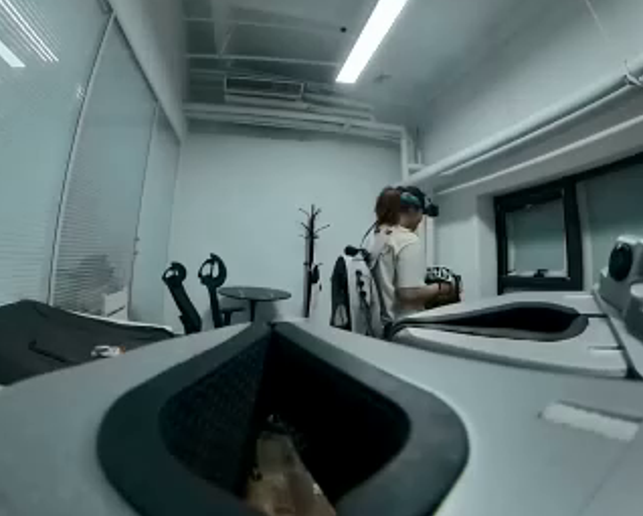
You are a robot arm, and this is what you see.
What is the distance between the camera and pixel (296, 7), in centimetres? 222.6 centimetres from the camera.
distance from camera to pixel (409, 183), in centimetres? Pixel (409, 183) sits about 358.1 centimetres away.
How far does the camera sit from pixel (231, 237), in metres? It's 3.461 metres away.
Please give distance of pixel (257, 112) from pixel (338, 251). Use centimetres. Straight line: 194.5 centimetres.
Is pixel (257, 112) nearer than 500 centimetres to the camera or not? Yep.
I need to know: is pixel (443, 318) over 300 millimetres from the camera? Nope.
